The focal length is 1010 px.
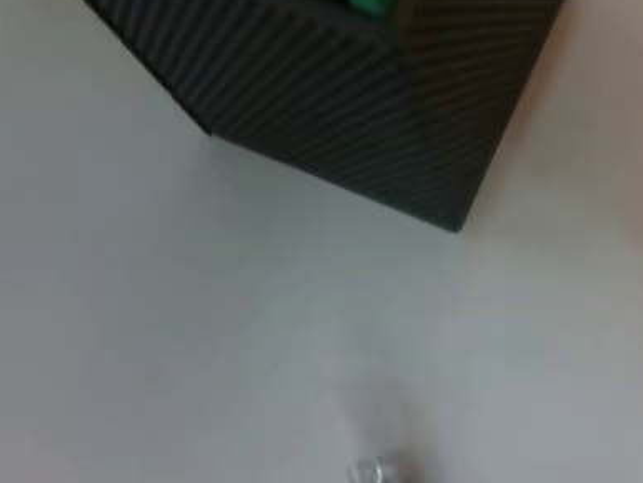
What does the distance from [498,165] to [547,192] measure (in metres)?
0.013

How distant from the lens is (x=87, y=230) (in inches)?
10.04

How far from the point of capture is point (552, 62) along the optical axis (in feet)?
0.790

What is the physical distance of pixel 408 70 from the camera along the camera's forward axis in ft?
0.492

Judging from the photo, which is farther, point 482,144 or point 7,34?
point 7,34

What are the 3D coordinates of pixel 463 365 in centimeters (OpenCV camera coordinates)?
(3.2, 2.8, 22.5)

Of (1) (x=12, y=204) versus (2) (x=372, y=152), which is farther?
(1) (x=12, y=204)

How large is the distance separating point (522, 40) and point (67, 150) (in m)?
0.119

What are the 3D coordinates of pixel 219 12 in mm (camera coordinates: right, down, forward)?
(-16, -36, 160)

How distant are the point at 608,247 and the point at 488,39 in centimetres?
6.4

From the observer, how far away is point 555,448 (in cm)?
21.5

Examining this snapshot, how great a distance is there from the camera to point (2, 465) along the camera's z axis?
24.2 centimetres

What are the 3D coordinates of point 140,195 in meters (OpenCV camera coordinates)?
(-0.044, -0.011, 0.255)

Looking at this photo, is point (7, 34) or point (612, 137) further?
point (7, 34)

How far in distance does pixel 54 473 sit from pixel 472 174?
4.60 inches

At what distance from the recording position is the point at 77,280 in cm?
25.2

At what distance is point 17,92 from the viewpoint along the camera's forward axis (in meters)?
0.271

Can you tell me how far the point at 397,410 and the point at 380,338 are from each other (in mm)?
17

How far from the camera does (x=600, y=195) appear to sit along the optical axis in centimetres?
22.9

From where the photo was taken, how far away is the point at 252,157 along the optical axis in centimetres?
25.1
